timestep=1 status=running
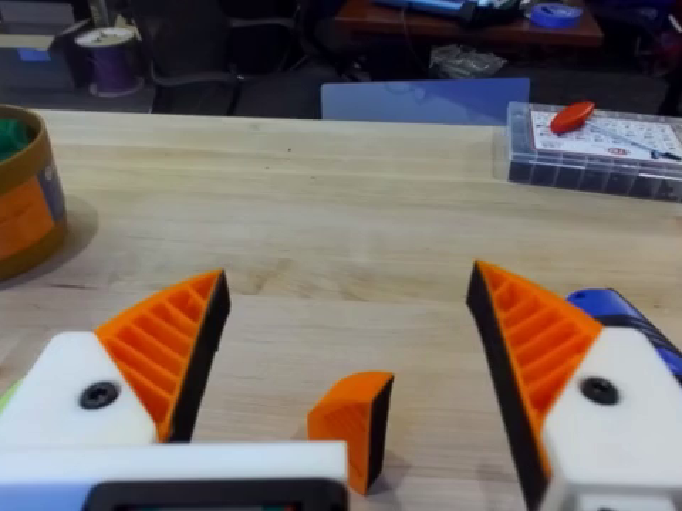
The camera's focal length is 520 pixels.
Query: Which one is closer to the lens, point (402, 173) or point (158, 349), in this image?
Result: point (158, 349)
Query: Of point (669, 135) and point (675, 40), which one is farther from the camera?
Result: point (675, 40)
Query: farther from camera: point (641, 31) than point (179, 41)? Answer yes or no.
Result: yes
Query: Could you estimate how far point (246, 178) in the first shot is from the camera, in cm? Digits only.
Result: 53.9
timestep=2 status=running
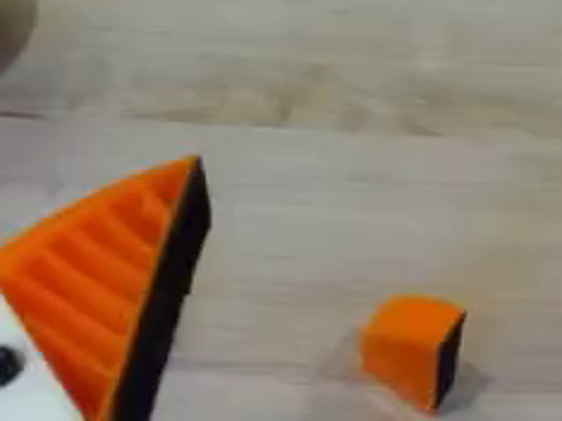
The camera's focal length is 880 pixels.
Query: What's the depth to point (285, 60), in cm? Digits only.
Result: 50.7
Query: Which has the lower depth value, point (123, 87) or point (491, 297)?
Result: point (491, 297)
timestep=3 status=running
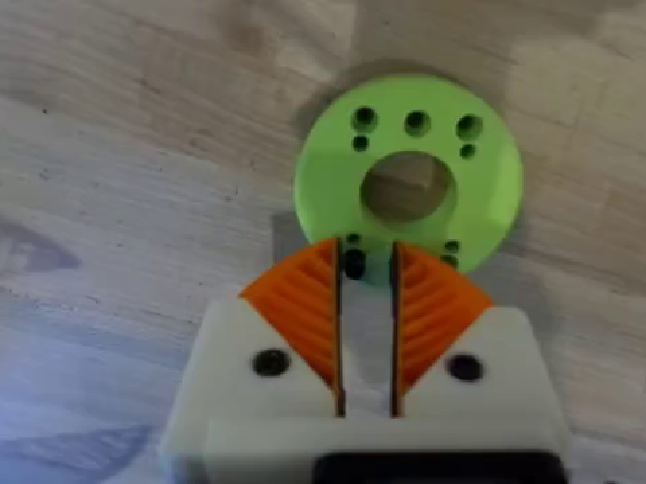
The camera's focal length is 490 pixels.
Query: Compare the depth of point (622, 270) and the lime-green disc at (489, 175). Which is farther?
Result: point (622, 270)
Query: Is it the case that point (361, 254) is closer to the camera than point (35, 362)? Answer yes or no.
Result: yes
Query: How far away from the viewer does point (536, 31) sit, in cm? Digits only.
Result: 18.0
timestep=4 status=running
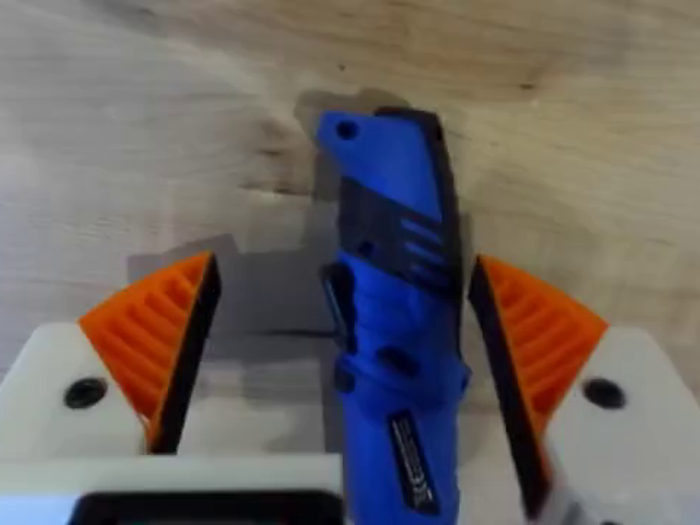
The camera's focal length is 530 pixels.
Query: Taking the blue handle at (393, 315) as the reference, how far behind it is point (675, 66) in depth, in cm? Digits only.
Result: 3.6
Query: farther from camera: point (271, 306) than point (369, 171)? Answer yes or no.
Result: yes
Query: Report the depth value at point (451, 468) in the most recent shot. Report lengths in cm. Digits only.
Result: 21.7
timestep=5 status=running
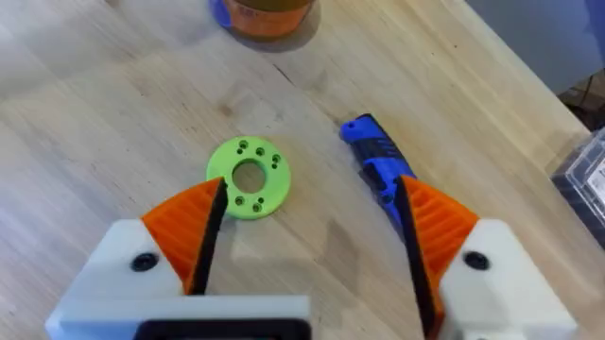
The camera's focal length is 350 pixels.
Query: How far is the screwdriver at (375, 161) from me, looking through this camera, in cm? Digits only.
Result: 39.4
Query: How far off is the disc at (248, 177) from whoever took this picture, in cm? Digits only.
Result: 38.0
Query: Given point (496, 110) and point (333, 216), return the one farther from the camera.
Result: point (496, 110)
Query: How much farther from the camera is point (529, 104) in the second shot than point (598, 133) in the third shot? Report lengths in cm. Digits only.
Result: 28.0
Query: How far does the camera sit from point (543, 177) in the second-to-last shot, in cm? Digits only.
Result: 23.2
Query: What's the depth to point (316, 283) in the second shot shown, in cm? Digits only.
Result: 43.9
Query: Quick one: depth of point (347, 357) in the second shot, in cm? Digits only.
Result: 41.9
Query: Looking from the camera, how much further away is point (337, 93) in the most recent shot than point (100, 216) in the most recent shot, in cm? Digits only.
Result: 10.4
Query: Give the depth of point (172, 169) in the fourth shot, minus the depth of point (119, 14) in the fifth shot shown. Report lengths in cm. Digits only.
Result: -17.8
